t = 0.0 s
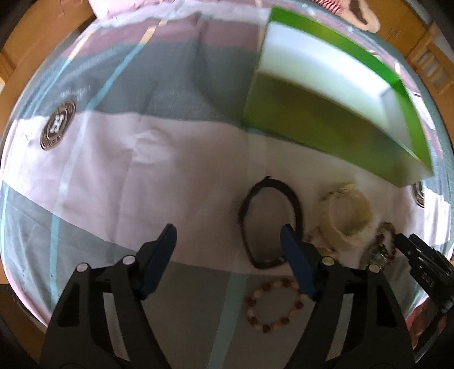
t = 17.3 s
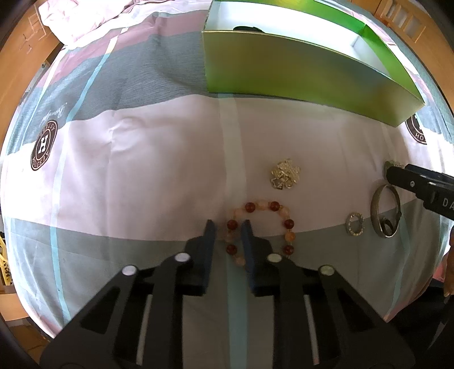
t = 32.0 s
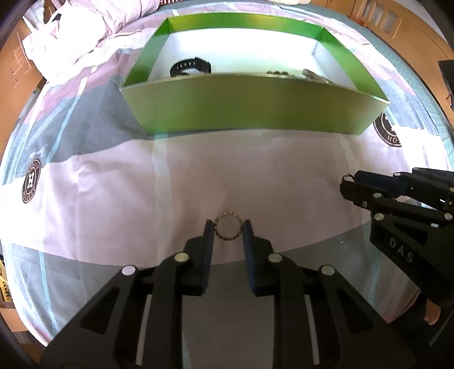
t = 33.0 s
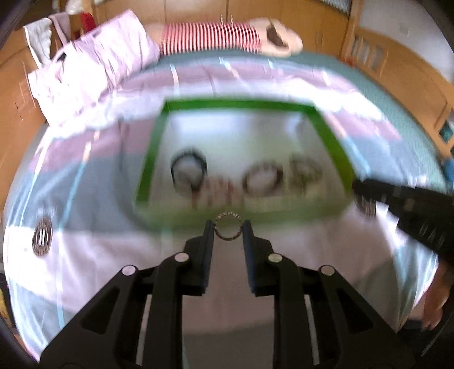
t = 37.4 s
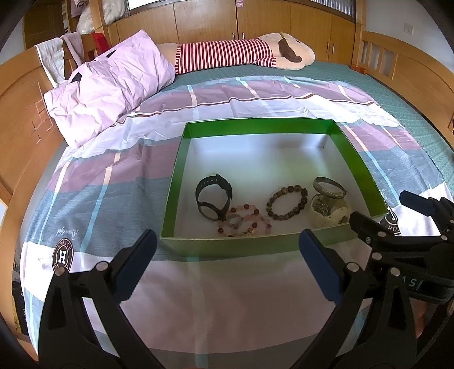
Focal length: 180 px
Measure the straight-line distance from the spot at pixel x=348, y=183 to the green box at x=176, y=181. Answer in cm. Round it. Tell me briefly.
approx 27 centimetres

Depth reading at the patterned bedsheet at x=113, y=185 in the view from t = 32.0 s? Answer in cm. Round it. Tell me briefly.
Its depth is about 15 centimetres.

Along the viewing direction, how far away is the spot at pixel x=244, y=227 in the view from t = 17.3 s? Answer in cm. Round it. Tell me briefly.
It's about 11 centimetres away.

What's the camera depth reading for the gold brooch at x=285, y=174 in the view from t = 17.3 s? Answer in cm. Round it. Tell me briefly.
It's roughly 12 centimetres from the lens.

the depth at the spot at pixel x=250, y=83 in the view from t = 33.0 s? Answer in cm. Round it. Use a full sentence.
The camera is 46 centimetres from the spot at pixel x=250, y=83 in the view from t = 33.0 s.

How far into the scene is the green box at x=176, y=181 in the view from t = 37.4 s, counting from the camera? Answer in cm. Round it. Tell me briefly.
About 22 centimetres from the camera.

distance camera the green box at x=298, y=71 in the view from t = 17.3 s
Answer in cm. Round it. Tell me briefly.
Looks like 12 centimetres.

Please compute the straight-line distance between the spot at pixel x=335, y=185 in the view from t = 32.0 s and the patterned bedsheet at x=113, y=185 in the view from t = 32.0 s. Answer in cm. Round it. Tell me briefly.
They're about 23 centimetres apart.

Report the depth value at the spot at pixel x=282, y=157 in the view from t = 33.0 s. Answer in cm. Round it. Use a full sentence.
The spot at pixel x=282, y=157 in the view from t = 33.0 s sits about 29 centimetres away.

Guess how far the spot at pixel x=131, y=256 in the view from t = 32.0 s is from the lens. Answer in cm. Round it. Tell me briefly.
I'd say 13 centimetres.

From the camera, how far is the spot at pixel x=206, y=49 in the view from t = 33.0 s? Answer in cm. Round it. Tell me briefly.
71 centimetres, roughly.

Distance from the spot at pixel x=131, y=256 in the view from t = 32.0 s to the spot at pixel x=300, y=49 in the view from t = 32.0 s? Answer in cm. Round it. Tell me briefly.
I'd say 40 centimetres.

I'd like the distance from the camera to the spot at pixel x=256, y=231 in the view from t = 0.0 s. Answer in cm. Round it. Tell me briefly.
14 centimetres from the camera.

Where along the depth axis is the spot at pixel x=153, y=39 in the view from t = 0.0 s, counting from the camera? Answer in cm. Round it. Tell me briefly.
The depth is 20 centimetres.

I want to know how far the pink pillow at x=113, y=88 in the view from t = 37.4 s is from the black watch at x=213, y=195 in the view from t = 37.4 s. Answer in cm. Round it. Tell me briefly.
Estimated: 50 centimetres.

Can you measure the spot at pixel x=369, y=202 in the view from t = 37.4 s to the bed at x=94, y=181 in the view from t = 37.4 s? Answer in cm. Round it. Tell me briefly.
Somewhere around 51 centimetres.

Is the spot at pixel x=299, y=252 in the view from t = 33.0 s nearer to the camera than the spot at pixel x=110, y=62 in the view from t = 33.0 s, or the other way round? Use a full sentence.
The spot at pixel x=299, y=252 in the view from t = 33.0 s is in front.

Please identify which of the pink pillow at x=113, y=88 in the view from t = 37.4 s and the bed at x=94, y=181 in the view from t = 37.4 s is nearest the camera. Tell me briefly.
The bed is in front.

